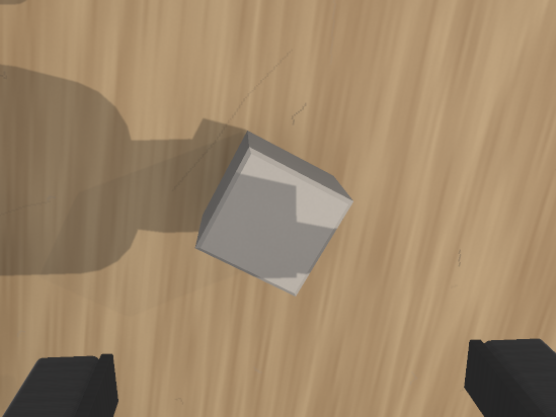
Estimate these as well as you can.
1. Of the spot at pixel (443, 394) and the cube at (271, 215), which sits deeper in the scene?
The spot at pixel (443, 394).
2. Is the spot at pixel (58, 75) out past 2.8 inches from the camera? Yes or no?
Yes.
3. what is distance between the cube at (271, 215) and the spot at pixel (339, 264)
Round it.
2 inches.
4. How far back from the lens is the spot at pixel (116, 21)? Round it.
6 inches.
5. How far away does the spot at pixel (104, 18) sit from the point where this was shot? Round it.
6 inches.
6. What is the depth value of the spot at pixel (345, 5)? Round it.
6 inches.
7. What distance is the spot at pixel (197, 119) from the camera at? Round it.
6 inches.
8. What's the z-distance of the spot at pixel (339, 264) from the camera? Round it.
7 inches.
